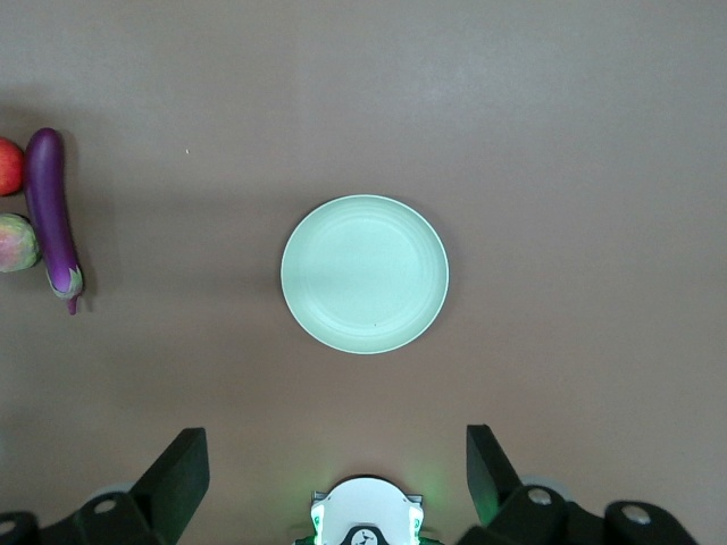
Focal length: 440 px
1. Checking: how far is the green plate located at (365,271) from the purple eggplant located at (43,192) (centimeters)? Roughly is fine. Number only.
43
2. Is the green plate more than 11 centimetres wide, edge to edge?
Yep.
